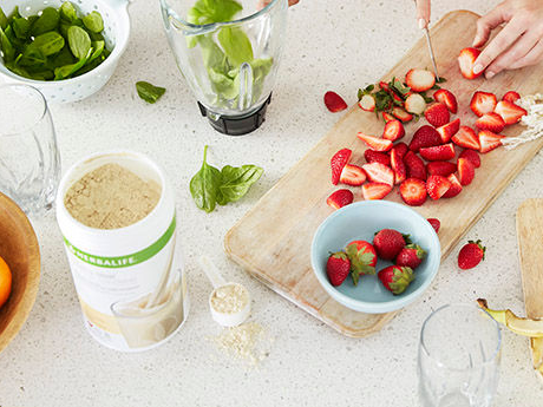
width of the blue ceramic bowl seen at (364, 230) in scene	0.13 metres
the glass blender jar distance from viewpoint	1.35 metres
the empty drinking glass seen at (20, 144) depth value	1.33 metres
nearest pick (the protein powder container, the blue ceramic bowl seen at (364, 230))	the protein powder container
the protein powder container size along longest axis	0.18 metres
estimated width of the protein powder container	0.10 metres
